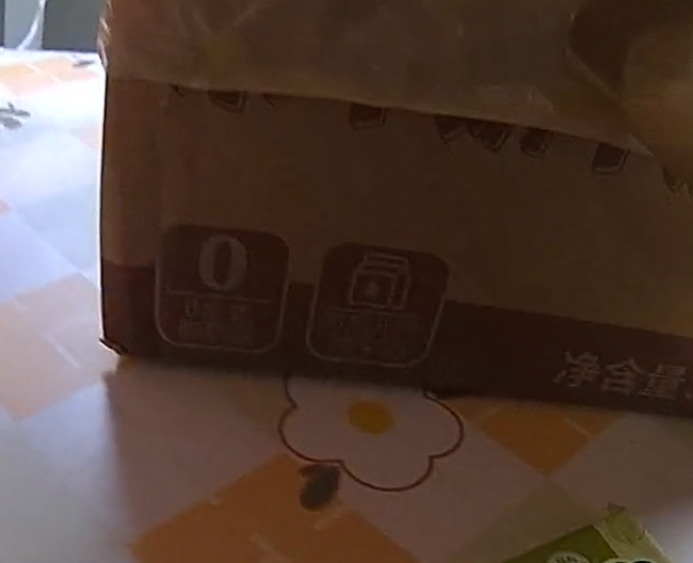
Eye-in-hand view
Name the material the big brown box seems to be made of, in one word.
Cardboard
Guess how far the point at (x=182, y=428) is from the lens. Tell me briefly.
About 22.5 cm from the camera.
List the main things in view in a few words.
Cardboard box, patterned tablecloth, part of a green item
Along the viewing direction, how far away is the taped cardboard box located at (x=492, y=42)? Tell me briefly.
Looks like 17.8 cm.
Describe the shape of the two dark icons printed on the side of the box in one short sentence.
They are squares with rounded corners.
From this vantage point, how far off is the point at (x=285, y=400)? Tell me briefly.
Around 24.0 cm.
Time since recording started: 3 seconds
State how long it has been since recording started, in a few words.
3 seconds
